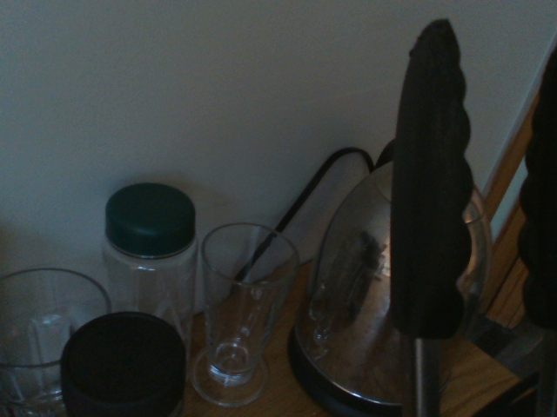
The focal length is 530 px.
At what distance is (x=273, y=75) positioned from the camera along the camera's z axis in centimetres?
46.6

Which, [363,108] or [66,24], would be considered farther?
[363,108]

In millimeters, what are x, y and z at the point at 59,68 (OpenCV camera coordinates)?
(-145, -89, 350)

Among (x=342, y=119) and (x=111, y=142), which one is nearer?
(x=111, y=142)

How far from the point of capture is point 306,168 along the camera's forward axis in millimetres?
565

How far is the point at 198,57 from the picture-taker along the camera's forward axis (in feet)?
1.35

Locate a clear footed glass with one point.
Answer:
[244,304]

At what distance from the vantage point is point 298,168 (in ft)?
1.83

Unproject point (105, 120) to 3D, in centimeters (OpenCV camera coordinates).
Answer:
(-12.8, -6.1, 39.0)

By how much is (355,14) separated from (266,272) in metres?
0.25

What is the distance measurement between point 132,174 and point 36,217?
0.08 metres

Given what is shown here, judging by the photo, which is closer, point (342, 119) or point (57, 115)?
point (57, 115)

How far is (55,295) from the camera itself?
0.41m

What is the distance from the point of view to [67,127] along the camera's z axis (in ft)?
1.23

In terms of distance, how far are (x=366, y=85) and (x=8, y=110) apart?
34.4 centimetres

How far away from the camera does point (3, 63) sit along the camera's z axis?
0.33 m

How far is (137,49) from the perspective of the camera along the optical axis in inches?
14.83

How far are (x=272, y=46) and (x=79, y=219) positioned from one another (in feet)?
0.70

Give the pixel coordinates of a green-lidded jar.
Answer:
(150, 253)
